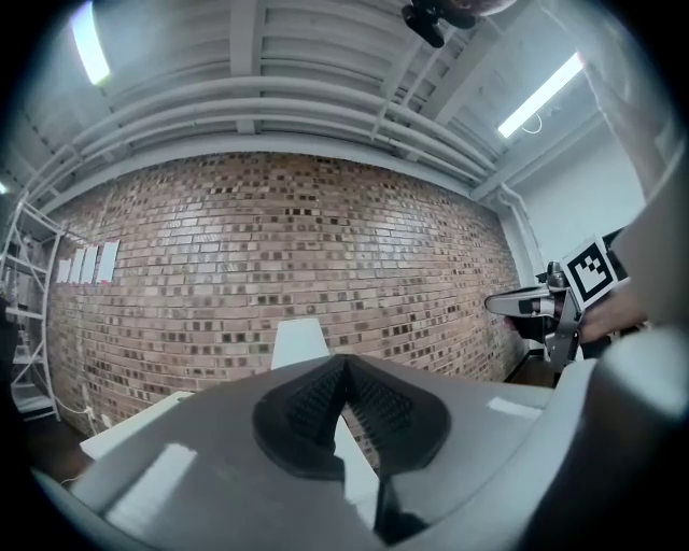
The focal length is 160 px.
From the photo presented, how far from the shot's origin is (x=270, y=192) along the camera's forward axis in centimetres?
95.4

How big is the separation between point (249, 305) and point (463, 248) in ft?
6.051

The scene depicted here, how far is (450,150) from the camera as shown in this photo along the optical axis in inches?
49.12

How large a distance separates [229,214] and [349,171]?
959 mm

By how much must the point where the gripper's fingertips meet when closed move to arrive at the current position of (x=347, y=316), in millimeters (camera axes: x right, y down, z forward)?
(10, 184, 774)

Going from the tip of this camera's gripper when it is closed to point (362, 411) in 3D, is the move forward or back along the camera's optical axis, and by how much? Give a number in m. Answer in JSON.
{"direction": "back", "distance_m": 0.027}

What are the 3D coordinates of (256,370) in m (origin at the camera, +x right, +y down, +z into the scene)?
(-0.428, 0.476, 0.674)

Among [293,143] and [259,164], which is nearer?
[259,164]

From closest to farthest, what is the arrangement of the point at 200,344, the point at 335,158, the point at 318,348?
the point at 318,348
the point at 200,344
the point at 335,158

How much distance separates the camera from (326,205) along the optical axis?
41.28 inches

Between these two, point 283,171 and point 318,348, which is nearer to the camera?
point 318,348

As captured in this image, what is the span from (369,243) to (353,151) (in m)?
0.996

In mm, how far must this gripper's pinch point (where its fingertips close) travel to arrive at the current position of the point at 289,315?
762

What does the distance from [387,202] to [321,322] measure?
1.032m

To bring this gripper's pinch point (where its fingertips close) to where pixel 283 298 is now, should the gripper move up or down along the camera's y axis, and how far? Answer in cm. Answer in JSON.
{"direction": "down", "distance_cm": 7.4}

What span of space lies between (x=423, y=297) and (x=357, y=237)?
0.625 metres

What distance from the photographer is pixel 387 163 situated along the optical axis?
1.406 meters

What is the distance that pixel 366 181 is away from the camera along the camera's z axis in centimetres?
123.4

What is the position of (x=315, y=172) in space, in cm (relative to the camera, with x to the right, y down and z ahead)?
(-21.2, -77.0, 110.7)

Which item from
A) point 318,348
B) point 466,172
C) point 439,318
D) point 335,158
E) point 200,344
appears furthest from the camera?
point 466,172

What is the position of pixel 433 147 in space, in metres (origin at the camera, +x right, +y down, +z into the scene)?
(0.896, -1.271, 1.268)

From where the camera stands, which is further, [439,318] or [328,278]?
[439,318]

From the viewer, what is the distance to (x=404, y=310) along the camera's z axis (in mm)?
1004

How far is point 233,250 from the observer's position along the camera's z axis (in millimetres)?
793

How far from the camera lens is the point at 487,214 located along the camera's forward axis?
74.77 inches

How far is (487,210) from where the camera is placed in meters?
1.950

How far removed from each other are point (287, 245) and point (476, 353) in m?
1.729
